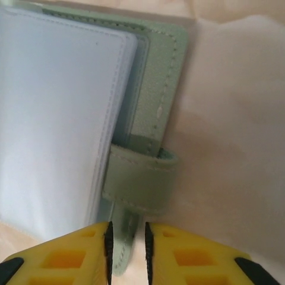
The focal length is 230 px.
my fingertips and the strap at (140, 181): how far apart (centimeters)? 2.4 centimeters away.
